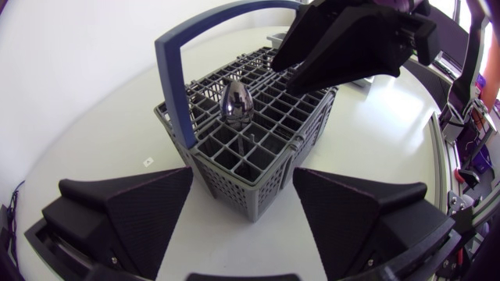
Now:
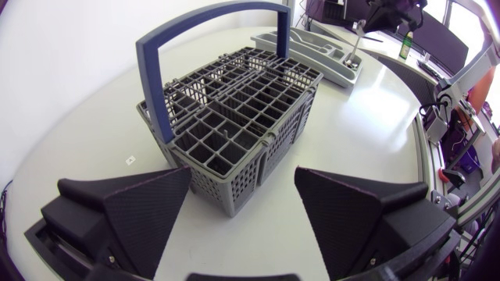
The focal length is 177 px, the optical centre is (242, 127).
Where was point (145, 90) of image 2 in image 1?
[166, 91]
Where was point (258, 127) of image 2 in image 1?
[284, 130]
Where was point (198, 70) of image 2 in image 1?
[217, 71]
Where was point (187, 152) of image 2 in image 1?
[212, 158]
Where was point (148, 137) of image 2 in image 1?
[166, 139]
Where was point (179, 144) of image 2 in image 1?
[202, 149]
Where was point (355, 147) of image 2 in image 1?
[374, 147]
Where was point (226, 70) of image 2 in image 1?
[246, 71]
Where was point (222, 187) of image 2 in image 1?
[249, 194]
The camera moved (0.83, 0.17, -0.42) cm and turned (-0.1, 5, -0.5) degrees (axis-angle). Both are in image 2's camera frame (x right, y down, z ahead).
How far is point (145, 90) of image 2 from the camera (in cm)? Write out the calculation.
Same point in image 1: (166, 91)
Lens distortion: too large to triangulate
Depth by eye ≈ 11.1 cm
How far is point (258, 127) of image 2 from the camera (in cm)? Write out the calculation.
Same point in image 1: (284, 130)
Lens distortion: small
With the camera's turn undone = (284, 130) rotated by (0.1, -5, 0.5) degrees = (268, 130)
Shift in x = 268 - 258 = 10 px
Pixels from centre = 268 - 242 = 26 px
Depth = (focal length × move right - pixels from centre × move ahead) / shift = (177 × 0.83 - 26 × (-0.42)) / 10 = (146.91 - (-10.92)) / 10 = 157.83 / 10 = 15.8 cm
